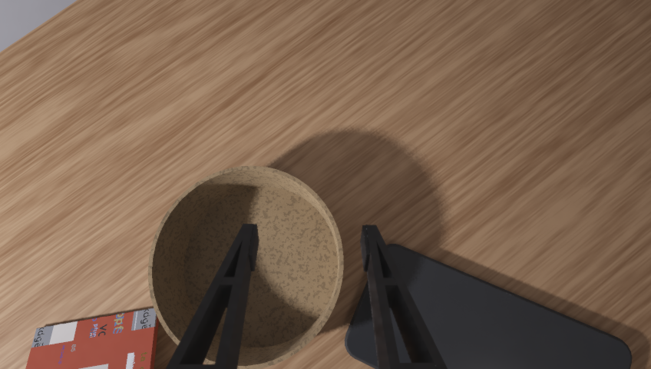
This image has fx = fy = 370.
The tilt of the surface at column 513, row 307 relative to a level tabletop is 0°.
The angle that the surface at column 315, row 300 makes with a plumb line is 90°.
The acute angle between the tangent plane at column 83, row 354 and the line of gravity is 72°.
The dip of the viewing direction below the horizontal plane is 76°.
